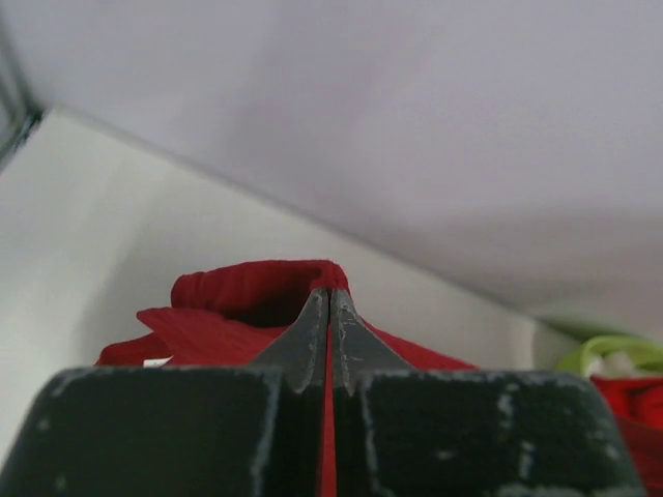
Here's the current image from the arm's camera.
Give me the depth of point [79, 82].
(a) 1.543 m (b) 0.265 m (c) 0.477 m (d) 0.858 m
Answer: c
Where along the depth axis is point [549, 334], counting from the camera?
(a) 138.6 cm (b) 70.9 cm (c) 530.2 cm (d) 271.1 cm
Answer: b
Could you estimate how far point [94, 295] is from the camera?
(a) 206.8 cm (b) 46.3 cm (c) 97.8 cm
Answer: b
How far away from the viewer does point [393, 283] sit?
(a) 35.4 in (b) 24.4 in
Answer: b
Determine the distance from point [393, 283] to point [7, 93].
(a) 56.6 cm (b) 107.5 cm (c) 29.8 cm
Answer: a
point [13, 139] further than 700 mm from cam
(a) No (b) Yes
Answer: a
